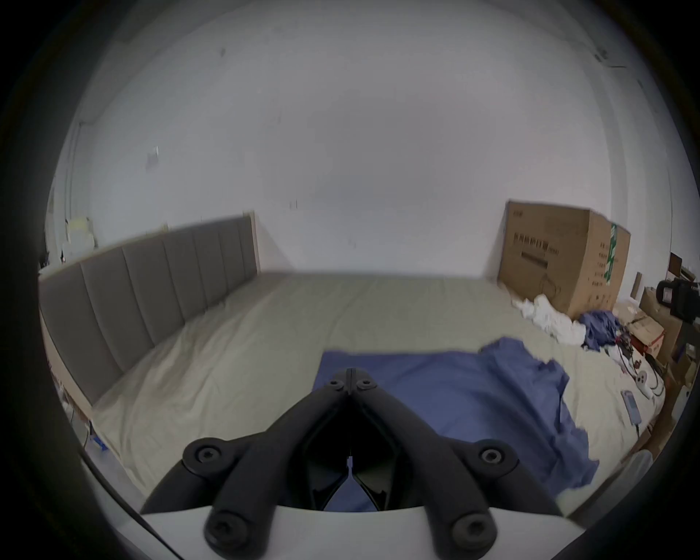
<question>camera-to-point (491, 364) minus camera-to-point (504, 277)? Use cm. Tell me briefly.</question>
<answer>My estimate is -60.3 cm.</answer>
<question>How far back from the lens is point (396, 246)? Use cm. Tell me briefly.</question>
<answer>I'd estimate 112.2 cm.</answer>
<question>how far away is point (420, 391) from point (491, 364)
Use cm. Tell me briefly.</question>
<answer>~20.9 cm</answer>
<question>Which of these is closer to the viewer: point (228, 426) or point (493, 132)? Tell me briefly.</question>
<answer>Point (228, 426) is closer.</answer>
